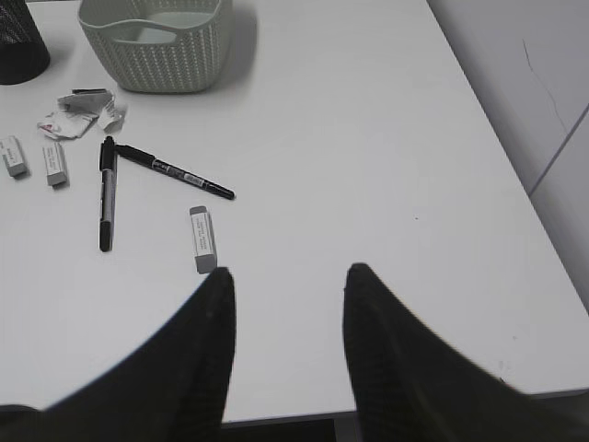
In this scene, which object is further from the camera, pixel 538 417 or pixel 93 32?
pixel 93 32

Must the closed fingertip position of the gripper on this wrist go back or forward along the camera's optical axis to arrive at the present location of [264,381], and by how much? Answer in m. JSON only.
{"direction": "forward", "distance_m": 0.210}

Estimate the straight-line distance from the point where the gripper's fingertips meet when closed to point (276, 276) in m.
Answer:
0.264

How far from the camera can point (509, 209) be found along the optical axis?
426mm

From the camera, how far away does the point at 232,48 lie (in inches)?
23.04

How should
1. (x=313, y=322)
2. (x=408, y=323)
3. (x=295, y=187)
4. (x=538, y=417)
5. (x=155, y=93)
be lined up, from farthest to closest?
1. (x=155, y=93)
2. (x=295, y=187)
3. (x=313, y=322)
4. (x=408, y=323)
5. (x=538, y=417)

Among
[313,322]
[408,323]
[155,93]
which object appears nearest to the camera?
[408,323]

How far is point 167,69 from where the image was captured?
0.492 meters

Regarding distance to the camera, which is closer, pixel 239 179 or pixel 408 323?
pixel 408 323

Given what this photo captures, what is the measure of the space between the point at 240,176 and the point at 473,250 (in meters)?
0.228

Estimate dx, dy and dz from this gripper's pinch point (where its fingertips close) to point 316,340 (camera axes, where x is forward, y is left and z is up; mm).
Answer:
(228, -17, -79)

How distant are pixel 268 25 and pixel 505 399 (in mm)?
618

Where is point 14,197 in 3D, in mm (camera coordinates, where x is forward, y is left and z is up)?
(436, 270, 6)

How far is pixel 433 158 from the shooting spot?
1.530 feet

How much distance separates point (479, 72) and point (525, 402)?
1.838 ft

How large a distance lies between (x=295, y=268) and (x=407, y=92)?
10.58 inches

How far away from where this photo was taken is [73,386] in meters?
0.329

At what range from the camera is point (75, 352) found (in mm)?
345

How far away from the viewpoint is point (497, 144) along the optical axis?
18.87 inches

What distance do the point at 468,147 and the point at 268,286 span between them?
0.854 ft

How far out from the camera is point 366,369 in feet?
0.315

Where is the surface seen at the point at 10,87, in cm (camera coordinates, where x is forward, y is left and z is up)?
(53.8, 33.7, 13.8)

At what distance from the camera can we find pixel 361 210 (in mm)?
426

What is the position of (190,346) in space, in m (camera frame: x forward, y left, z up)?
(0.080, 0.019, -0.025)

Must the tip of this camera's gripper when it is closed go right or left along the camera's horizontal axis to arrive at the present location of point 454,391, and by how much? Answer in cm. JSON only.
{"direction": "right", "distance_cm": 2.4}

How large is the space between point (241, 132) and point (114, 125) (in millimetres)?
140

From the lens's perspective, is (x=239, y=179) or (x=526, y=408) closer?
(x=526, y=408)
